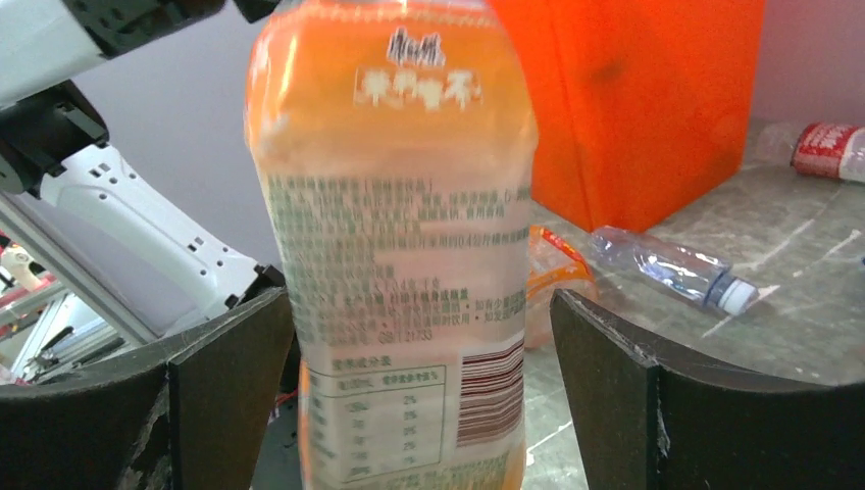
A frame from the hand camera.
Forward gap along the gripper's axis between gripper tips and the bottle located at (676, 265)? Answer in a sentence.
Moving straight along its axis, the tool tip reaches the level of the bottle located at (676, 265) after 7.2 in.
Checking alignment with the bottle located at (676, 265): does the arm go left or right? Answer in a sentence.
For alignment with the bottle located at (676, 265), the direction of travel is right.
